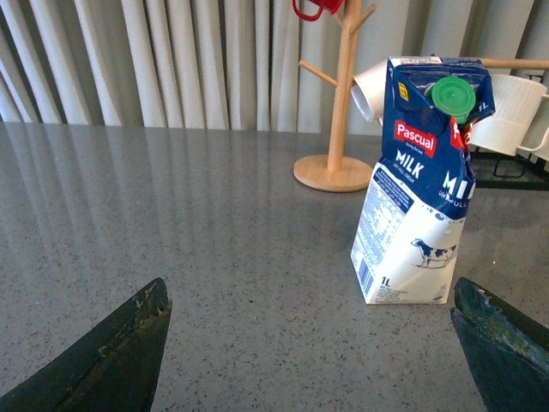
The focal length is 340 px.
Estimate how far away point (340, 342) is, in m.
0.263
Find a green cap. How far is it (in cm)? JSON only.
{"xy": [452, 94], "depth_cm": 22.4}
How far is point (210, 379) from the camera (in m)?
0.232
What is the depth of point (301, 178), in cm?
51.8
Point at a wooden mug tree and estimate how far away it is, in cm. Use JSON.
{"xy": [332, 172], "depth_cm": 53.3}
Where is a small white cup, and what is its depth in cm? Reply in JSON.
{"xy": [500, 133], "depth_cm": 46.8}
